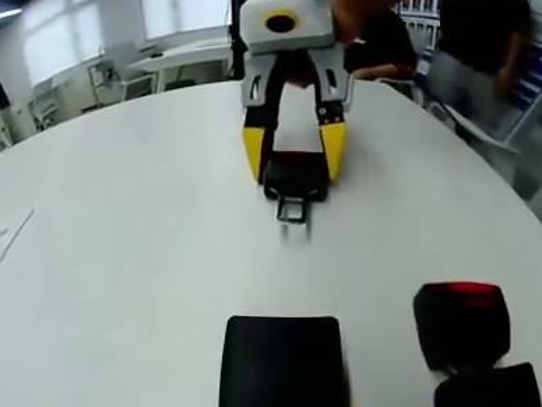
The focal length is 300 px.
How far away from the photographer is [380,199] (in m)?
0.234

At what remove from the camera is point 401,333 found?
136 mm

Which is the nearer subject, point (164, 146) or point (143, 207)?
point (143, 207)

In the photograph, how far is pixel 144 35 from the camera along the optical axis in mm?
3149

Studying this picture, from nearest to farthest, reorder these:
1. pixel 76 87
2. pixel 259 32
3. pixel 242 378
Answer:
pixel 242 378, pixel 259 32, pixel 76 87

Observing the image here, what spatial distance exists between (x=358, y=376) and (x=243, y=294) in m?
0.079

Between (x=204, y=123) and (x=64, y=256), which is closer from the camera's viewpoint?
(x=64, y=256)

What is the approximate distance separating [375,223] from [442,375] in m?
0.120

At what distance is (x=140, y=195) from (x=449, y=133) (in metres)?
0.409

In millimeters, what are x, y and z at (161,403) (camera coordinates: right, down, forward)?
(-54, 92, 110)

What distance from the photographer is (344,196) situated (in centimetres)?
23.7

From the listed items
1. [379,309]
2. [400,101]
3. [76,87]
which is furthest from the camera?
[76,87]

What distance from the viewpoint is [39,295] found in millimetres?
168

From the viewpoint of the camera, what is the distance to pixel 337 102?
237 millimetres

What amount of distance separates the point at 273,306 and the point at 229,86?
0.531m

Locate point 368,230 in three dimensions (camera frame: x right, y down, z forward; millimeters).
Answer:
(69, 17, 203)

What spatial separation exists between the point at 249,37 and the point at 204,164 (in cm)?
13.4

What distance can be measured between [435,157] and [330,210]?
0.177 metres

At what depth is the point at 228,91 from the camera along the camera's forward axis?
1.770 feet

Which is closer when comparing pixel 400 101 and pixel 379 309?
pixel 379 309

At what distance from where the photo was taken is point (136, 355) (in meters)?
0.132

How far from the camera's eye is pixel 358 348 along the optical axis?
5.15 inches

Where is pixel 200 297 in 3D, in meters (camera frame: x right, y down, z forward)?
(-0.042, 0.053, 0.163)
